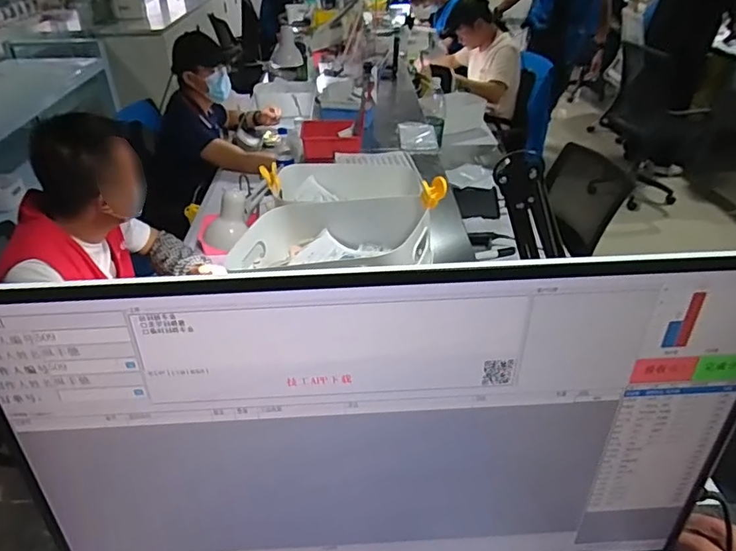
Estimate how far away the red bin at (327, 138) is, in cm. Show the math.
Edge pixels: (300, 138), (362, 138)
Physical size ~ 18.0 cm
Size in the image = 362 - 300 = 62 px
Focal length ~ 510 px
Distance from the camera = focal length * physical size / size in the image = 510 * 18.0 / 62 = 148.1 cm
